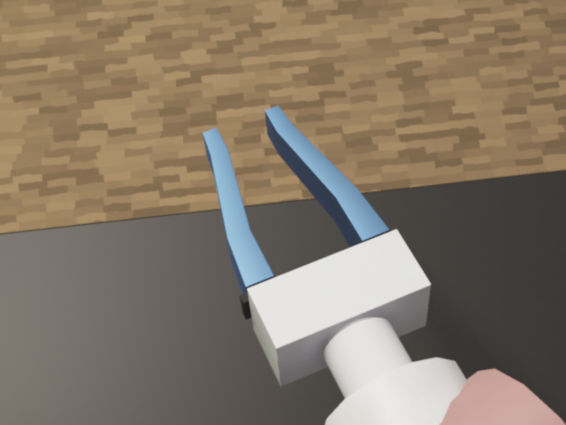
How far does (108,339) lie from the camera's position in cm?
78.2

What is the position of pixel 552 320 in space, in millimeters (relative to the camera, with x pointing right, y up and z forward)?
(216, -86, 797)

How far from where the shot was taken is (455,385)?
19.25 inches

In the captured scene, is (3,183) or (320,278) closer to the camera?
(320,278)

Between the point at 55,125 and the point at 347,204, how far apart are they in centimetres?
120.1

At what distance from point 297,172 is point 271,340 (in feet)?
0.443

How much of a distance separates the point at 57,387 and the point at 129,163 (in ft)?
3.056

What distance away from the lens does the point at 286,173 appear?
1.668m

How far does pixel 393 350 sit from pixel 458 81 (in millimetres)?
1288

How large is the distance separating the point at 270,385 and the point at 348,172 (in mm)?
931

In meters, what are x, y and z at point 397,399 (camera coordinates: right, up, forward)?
(0.055, -0.090, 0.478)

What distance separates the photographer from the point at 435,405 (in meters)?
0.475

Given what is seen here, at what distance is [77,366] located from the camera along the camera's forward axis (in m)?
0.773

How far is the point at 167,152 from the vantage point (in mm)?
1677

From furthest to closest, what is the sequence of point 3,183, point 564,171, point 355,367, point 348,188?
1. point 3,183
2. point 564,171
3. point 348,188
4. point 355,367

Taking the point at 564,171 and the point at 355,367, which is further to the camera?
the point at 564,171

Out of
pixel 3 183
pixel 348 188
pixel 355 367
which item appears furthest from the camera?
pixel 3 183

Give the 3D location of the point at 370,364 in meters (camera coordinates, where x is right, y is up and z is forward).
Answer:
(0.045, -0.078, 0.511)

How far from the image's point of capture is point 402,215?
2.720 ft

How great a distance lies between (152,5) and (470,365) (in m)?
1.188

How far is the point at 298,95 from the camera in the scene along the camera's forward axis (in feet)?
5.665

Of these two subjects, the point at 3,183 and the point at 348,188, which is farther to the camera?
the point at 3,183

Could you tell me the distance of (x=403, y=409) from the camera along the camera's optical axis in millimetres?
475
